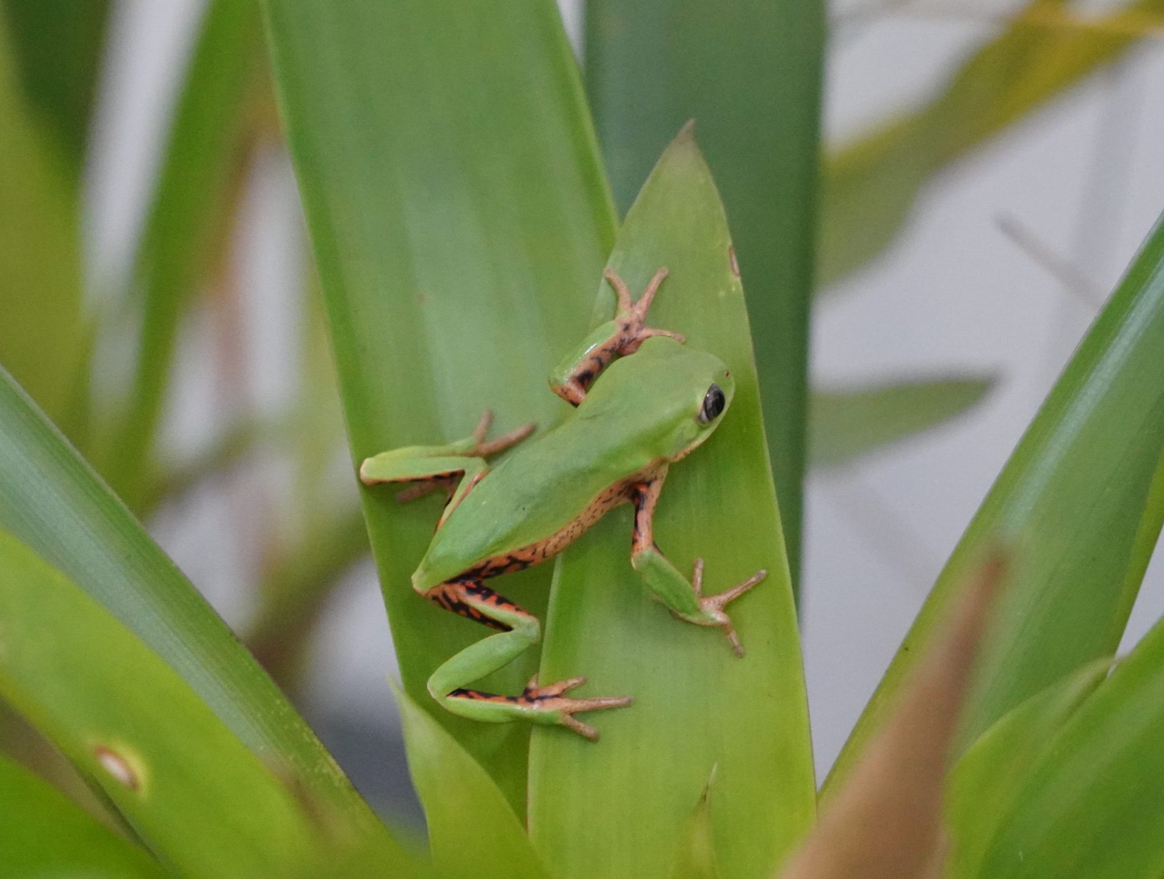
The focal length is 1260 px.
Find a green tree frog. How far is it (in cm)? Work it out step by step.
Location: (566, 500)
Endpoints: (437, 699), (663, 269)
Apparent span = √((663 - 437)² + (699 - 269)²) = 486 px
True span ≈ 5.2 cm
Depth = focal length · true span / apparent span = 1260 · 5.2 / 486 = 13.5 cm
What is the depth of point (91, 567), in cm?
11.0
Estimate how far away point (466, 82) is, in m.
0.121
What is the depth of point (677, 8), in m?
0.123
